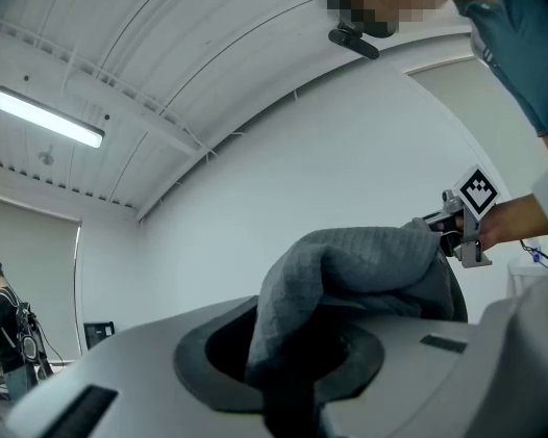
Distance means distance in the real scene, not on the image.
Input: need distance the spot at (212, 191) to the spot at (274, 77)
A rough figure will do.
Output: 1274 mm.
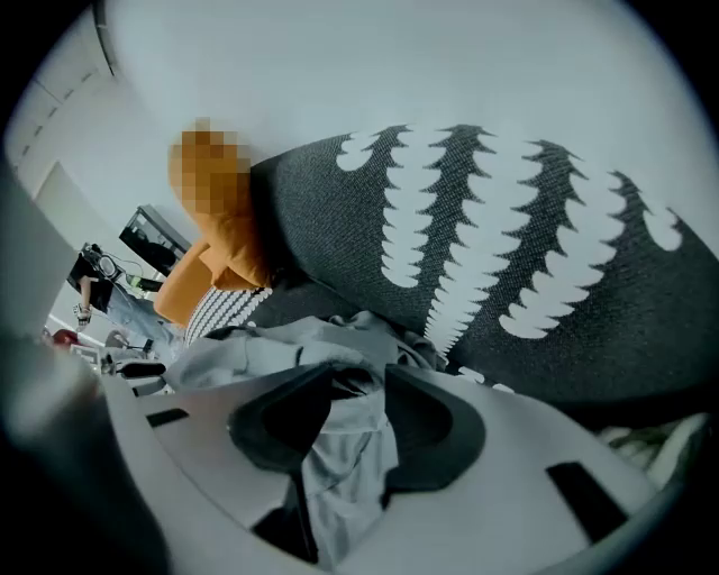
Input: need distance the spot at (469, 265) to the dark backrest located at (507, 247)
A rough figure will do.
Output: 34 mm.
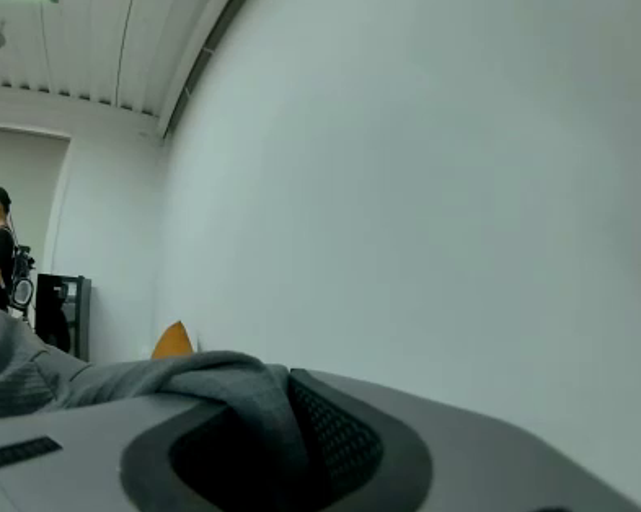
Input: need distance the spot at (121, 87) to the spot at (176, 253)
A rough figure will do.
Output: 1964 mm.
